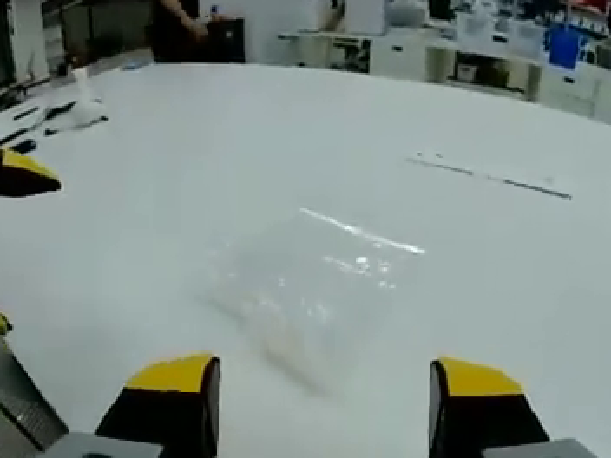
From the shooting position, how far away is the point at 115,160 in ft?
2.05

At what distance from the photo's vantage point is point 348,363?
0.931 feet

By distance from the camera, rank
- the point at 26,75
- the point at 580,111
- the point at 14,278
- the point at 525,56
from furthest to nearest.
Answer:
the point at 26,75
the point at 525,56
the point at 580,111
the point at 14,278

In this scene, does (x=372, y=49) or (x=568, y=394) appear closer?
(x=568, y=394)

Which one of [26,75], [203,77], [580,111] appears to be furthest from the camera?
[26,75]

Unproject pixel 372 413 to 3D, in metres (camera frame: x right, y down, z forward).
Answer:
(0.047, 0.138, 0.244)

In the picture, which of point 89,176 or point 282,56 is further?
point 282,56

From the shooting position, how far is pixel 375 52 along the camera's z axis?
2.20m

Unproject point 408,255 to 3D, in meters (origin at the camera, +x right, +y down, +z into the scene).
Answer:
(0.113, 0.031, 0.392)

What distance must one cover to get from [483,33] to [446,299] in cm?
227.2

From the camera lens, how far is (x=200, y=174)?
1.852 feet

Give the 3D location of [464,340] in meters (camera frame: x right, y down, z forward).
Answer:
(0.138, 0.102, 0.292)

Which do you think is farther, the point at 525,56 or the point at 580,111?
the point at 525,56

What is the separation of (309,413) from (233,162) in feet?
1.47

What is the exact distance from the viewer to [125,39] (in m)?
4.58

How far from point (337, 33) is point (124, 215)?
2.31m

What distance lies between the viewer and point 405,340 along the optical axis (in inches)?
11.76

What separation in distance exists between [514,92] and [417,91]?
364.4cm

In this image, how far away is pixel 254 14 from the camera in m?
2.32

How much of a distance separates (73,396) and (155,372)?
0.24m

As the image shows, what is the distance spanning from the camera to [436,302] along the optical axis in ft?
1.09

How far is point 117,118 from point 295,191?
63.4 centimetres

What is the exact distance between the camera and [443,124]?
2.461 feet
